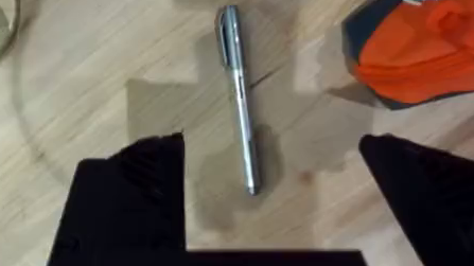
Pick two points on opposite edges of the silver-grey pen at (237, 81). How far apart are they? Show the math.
Real span: about 14.0 cm
Endpoints: (225, 7), (257, 193)
Span in pixels = sqrt((257 - 225)^2 + (193 - 7)^2) = 189 px
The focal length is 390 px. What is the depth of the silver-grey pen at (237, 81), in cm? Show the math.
Depth = focal length * real span / span in pixels = 390 * 14.0 / 189 = 28.9 cm
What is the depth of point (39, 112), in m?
0.29
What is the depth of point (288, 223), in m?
0.31
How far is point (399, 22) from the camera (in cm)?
24.0
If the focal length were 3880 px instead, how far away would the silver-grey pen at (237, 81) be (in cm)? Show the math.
Depth = focal length * real span / span in pixels = 3880 * 14.0 / 189 = 287.4 cm
